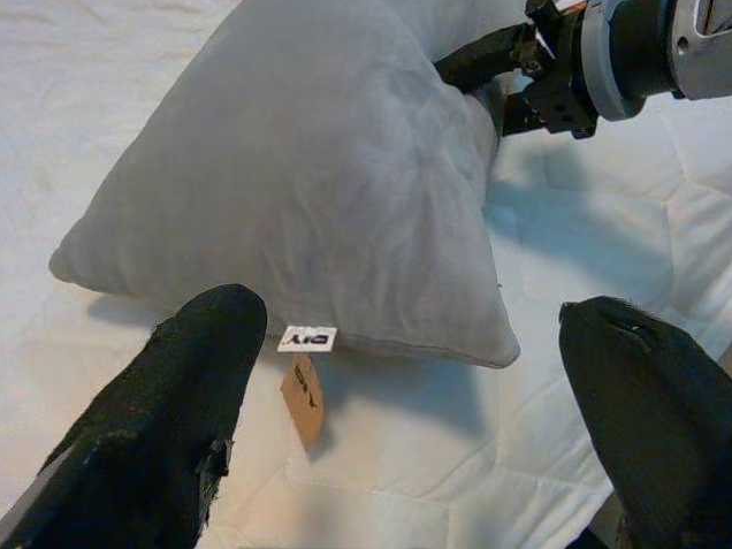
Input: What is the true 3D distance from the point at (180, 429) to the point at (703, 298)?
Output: 41.2 cm.
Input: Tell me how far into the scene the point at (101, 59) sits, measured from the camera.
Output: 55.6 cm.
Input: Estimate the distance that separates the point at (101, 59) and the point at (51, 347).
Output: 39.7 cm.
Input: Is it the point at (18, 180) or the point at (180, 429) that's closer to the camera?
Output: The point at (180, 429).
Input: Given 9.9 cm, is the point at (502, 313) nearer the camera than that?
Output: No.
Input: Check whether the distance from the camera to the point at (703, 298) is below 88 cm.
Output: Yes.
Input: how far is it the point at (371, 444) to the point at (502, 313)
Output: 12.3 cm.
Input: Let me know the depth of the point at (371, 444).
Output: 27.4 cm.
